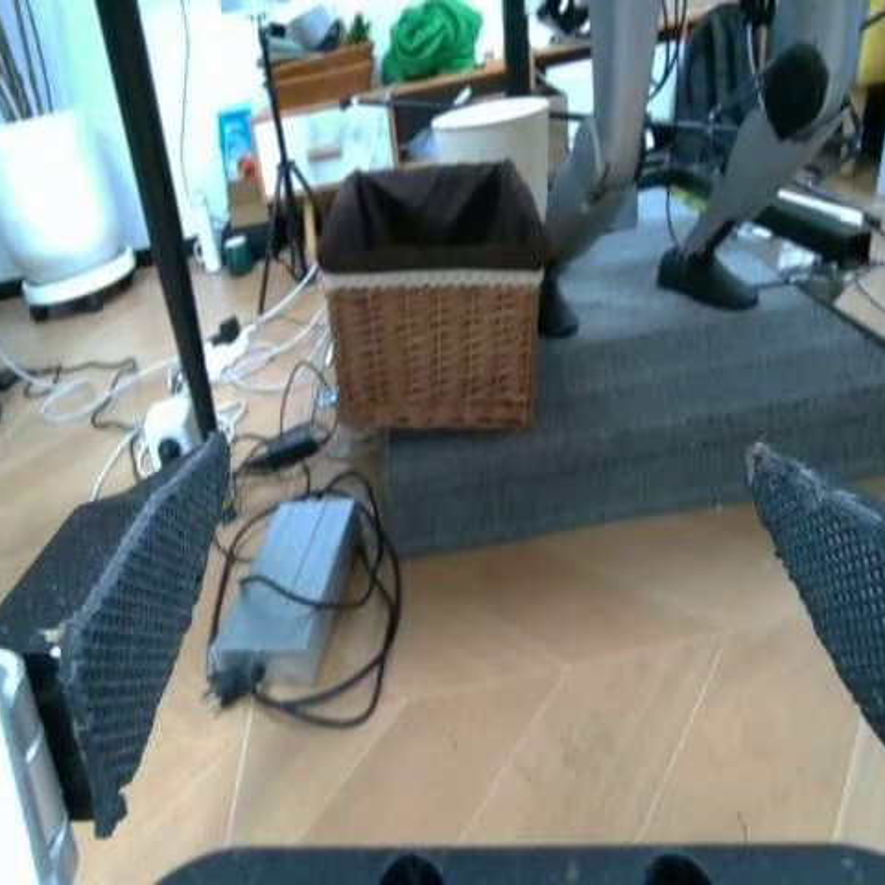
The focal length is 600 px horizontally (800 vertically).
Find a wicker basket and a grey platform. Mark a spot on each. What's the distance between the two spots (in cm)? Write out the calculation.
Wicker basket: at (434, 345), depth ≈ 86.1 cm
Grey platform: at (655, 401), depth ≈ 90.8 cm
Difference in the image plane ≈ 34.3 cm
Depth difference = 90.8 - 86.1 = 4.7 cm
Straight-line distance = √(difference in the image plane² + depth difference²) = √(34.3² + 4.7²) = 34.6 cm
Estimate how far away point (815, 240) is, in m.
1.218
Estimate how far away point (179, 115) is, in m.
2.345
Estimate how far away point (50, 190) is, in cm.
201.4
